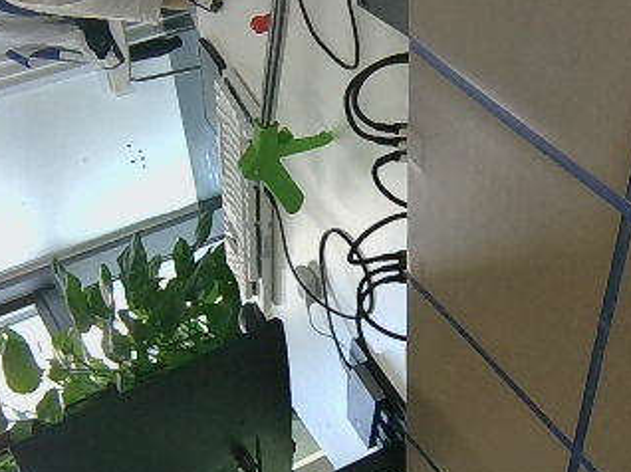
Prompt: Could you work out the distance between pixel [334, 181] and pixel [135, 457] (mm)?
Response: roughly 395 millimetres

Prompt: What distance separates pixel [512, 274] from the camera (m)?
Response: Looks like 0.683 metres.

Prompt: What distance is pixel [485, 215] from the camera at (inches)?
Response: Estimated at 27.1 inches.

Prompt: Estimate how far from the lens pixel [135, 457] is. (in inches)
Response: 41.5 inches from the camera.

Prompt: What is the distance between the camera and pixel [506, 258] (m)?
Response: Its depth is about 0.684 metres.

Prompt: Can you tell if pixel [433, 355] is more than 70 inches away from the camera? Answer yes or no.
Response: no

